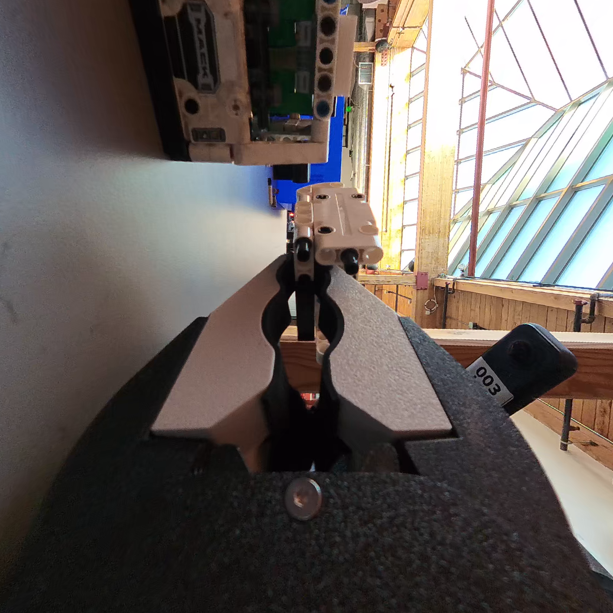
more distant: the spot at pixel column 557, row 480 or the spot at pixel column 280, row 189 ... the spot at pixel column 557, row 480
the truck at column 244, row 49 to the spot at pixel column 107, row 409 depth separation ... 2.9 cm
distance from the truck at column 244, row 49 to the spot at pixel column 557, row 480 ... 319.6 cm
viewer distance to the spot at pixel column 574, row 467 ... 244.2 cm
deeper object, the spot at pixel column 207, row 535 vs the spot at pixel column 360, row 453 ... the spot at pixel column 360, row 453
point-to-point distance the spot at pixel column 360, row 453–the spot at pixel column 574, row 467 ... 338.8 cm
